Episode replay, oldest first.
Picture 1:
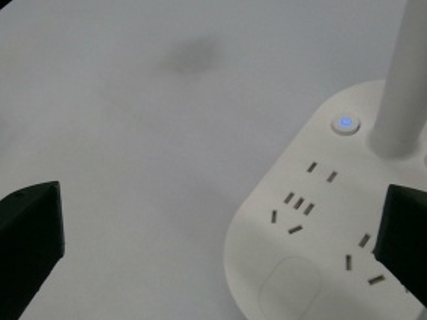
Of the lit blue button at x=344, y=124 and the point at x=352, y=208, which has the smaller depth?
the point at x=352, y=208

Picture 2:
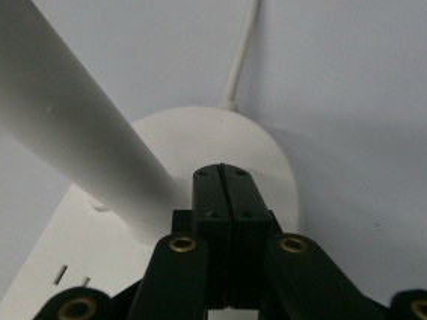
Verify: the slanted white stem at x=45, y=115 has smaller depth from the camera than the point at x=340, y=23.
yes

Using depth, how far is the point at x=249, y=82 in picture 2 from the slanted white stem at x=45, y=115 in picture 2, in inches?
5.3 inches

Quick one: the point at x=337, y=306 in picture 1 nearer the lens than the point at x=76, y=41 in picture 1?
yes

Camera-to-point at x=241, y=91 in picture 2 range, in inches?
7.1 inches

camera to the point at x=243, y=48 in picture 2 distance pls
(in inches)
7.5 inches

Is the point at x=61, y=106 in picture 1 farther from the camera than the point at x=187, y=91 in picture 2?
yes

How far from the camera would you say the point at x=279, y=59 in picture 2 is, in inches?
7.2 inches

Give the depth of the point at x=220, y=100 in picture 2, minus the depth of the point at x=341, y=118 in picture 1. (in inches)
-1.3 inches

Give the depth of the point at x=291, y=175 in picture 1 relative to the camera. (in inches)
7.9 inches

